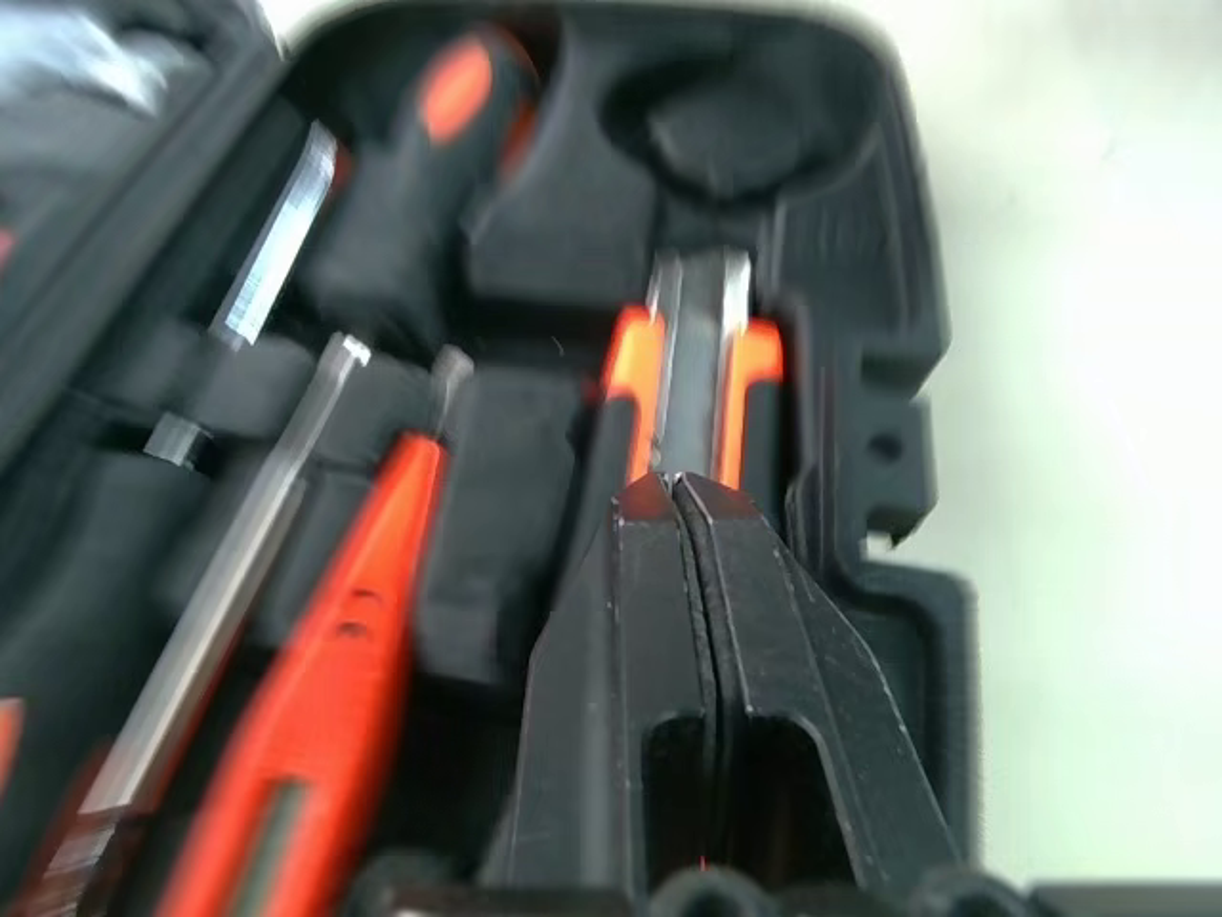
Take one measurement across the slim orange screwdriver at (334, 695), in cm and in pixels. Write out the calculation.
True size ≈ 1.8 cm
Endpoints: (271, 667), (400, 725)
Size in the image = sqrt((400 - 271)^2 + (725 - 667)^2) = 141 px
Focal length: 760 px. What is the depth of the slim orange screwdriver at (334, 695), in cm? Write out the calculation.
Distance = focal length * true size / size in the image = 760 * 1.8 / 141 = 9.7 cm
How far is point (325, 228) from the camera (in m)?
0.15
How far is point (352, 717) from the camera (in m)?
0.09
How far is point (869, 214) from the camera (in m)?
0.14
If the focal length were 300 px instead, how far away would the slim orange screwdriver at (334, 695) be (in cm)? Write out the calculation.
Distance = focal length * true size / size in the image = 300 * 1.8 / 141 = 3.8 cm
